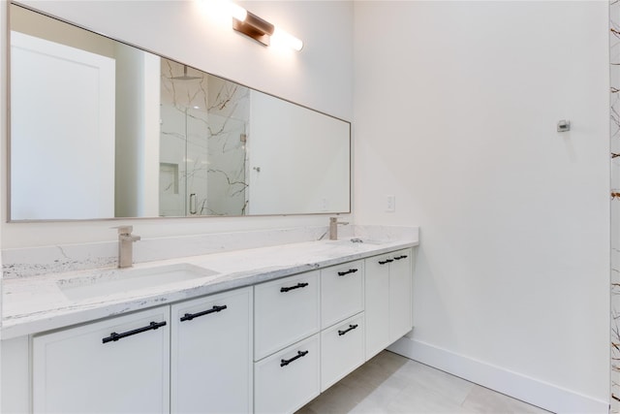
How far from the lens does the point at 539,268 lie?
64.7 inches

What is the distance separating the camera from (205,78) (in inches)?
61.0

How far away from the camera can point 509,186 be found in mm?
1737

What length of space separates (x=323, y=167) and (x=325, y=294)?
45.0 inches

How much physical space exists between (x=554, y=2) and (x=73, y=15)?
2.30 m

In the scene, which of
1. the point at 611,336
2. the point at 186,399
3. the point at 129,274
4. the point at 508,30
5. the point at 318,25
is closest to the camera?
the point at 186,399

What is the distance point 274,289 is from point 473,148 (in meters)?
1.52

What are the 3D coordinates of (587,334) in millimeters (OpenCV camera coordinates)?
(1406, 648, 1496)

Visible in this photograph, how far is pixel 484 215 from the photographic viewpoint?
1830 millimetres

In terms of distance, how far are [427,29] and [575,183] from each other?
1.36 m

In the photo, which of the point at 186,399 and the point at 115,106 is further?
the point at 115,106

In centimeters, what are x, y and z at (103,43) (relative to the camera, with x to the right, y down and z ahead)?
(-85, -68, 122)

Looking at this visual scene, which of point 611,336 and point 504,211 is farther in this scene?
point 504,211

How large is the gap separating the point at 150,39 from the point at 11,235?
97 centimetres

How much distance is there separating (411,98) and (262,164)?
1.19 m

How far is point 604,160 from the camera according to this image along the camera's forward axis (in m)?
1.45

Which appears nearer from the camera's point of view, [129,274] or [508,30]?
[129,274]

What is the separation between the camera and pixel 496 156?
70.2 inches

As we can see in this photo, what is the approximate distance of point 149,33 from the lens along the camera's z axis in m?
1.35

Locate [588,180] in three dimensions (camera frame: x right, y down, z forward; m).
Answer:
(1.41, -0.13, 1.49)

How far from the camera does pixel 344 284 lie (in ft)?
4.99

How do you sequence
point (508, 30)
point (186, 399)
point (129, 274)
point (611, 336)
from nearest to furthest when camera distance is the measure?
point (186, 399)
point (129, 274)
point (611, 336)
point (508, 30)

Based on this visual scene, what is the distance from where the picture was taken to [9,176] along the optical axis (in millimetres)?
1014
